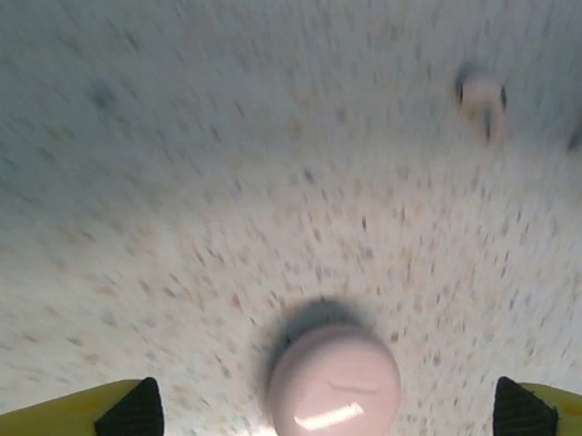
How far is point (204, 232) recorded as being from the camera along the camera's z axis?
170mm

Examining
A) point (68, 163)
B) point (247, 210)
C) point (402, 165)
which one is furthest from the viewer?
point (402, 165)

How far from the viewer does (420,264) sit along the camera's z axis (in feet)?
0.660

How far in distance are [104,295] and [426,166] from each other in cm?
12.9

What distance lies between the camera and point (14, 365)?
15.1 cm

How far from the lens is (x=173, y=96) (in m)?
0.165

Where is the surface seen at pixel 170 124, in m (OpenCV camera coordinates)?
(-0.039, -0.030, 0.165)

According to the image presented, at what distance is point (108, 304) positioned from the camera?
0.525ft

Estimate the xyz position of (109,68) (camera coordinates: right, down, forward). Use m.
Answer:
(-0.056, -0.046, 0.158)

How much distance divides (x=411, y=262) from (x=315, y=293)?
0.142ft

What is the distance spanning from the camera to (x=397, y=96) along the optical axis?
0.195 meters

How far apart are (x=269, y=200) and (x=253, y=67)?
0.046 meters

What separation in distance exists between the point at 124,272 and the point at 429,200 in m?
0.119

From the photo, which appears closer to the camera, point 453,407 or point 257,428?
point 257,428

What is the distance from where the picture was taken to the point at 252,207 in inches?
6.91

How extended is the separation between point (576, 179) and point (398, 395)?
5.48 inches

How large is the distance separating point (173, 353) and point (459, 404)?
4.95 inches

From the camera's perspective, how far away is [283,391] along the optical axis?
0.166 meters

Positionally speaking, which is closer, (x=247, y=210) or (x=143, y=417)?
(x=143, y=417)

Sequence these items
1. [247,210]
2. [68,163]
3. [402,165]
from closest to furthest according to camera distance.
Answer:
[68,163] < [247,210] < [402,165]

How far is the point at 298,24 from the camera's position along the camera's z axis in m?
0.179

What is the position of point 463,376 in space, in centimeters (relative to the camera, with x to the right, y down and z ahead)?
(7.5, 6.9, 21.1)

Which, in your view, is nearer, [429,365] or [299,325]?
[299,325]
